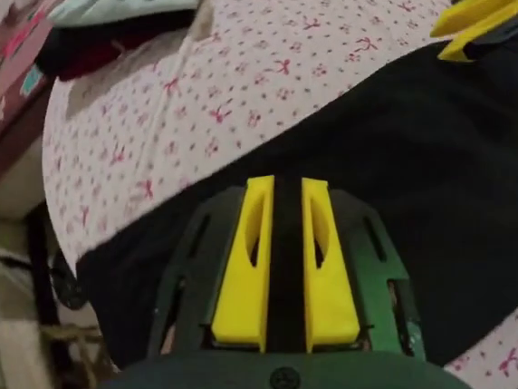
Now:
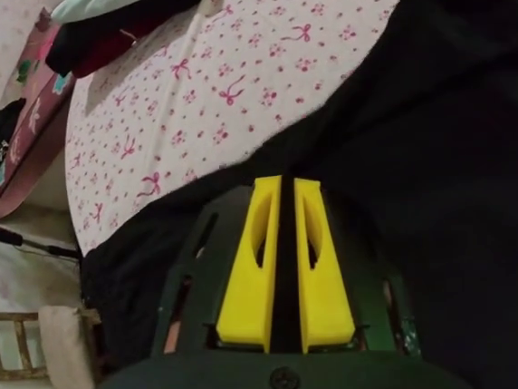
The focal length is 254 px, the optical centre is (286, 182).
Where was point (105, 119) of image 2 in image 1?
[90, 126]
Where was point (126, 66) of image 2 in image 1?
[111, 77]
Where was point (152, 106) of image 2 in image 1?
[142, 118]
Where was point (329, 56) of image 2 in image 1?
[304, 89]
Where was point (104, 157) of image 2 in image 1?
[90, 162]
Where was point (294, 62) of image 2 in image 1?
[276, 91]
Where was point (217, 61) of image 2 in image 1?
[207, 83]
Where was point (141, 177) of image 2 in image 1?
[133, 183]
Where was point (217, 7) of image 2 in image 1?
[206, 32]
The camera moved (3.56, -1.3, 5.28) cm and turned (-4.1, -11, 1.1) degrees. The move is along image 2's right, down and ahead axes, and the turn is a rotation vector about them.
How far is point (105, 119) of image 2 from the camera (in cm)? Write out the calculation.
In image 1: (90, 126)
Lens distortion: too large to triangulate
Depth by eye ≈ 35.9 cm
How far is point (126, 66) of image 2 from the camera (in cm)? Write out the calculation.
In image 1: (111, 77)
Lens distortion: too large to triangulate
Depth by eye ≈ 38.1 cm
